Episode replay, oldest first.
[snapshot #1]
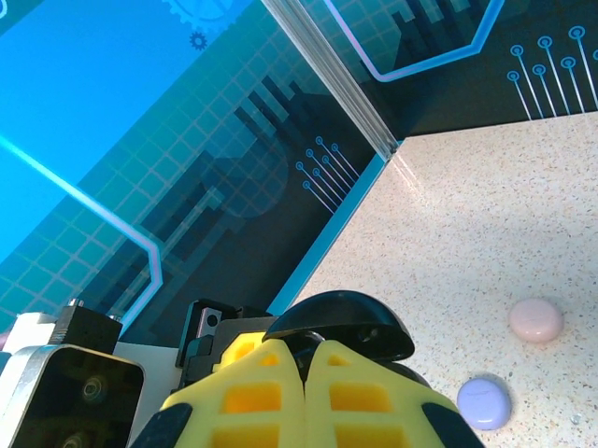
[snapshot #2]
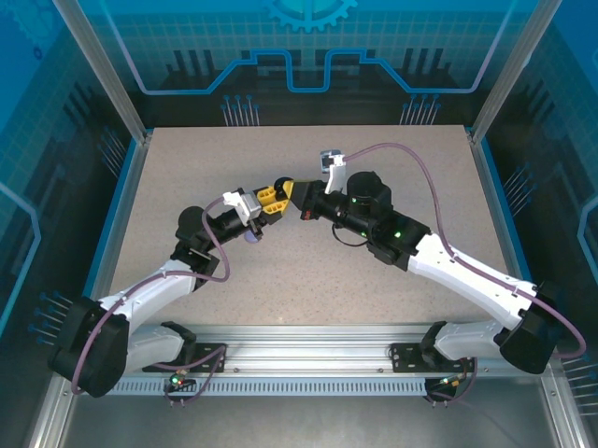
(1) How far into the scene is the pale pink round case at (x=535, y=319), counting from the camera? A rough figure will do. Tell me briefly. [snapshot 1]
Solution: About 38 centimetres from the camera.
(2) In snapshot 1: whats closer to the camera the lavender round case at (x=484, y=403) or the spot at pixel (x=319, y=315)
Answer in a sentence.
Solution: That would be the spot at pixel (x=319, y=315).
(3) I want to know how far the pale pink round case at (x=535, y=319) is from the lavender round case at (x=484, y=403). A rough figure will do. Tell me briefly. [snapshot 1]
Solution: Close to 10 centimetres.
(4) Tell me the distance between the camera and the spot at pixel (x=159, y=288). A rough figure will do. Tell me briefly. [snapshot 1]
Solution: 64 centimetres or so.
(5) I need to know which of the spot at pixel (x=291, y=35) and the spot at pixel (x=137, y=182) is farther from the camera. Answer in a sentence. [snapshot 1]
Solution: The more distant is the spot at pixel (x=291, y=35).
